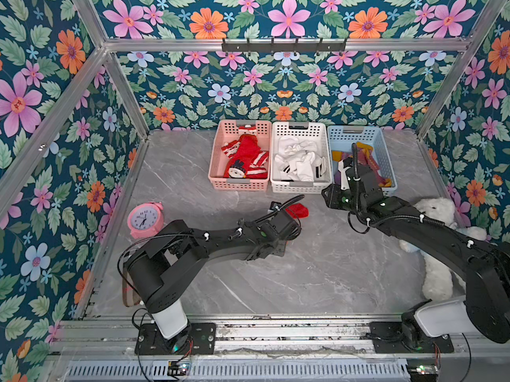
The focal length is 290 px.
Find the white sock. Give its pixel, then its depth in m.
(298, 159), 1.051 m
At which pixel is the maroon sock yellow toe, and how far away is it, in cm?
(364, 151), 107.2 cm
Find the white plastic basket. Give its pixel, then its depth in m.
(300, 152), 1.089 m
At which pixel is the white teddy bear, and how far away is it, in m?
(440, 280), 0.792 m
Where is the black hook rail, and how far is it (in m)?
(321, 46), 0.919 m
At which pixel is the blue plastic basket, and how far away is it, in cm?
(373, 152), 115.1 cm
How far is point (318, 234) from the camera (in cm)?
93.7
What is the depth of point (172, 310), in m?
0.56
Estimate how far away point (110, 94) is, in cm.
103.4
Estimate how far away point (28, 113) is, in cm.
69.2
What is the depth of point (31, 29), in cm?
69.2
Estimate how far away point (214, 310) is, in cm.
80.1
